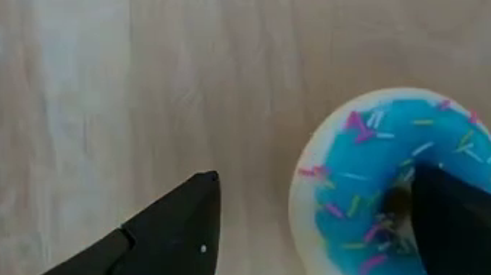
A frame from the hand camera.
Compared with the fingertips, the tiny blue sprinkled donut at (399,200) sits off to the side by 1.9 centimeters to the right.
